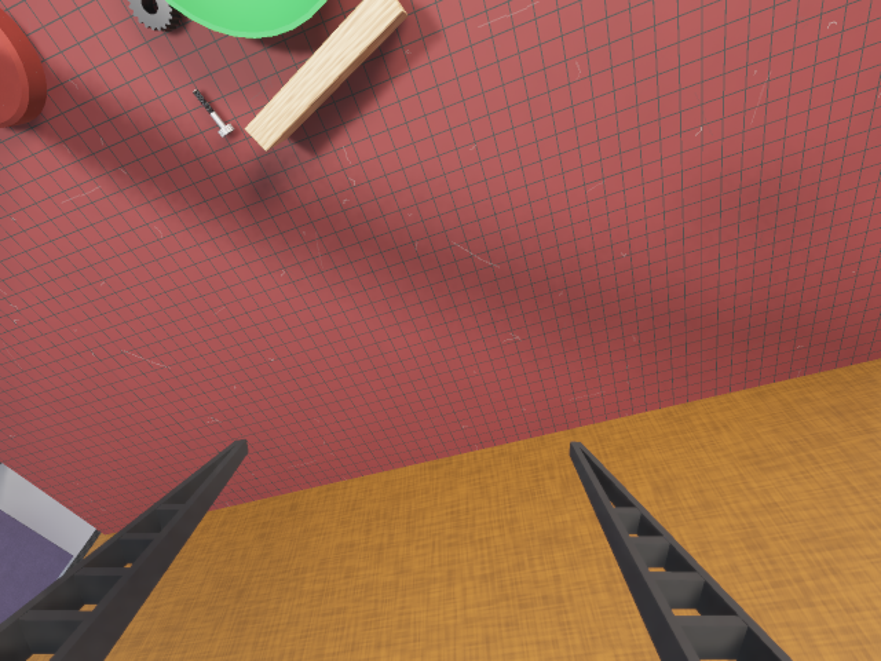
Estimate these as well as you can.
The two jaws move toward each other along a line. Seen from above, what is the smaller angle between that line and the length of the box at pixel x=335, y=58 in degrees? 38
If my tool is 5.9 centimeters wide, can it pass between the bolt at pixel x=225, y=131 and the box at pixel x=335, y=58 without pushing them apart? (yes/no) no
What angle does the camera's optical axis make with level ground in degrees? 56
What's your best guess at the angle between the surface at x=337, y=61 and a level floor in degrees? 1
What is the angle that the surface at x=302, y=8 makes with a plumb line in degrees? 32
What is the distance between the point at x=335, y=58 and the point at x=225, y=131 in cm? 12.0
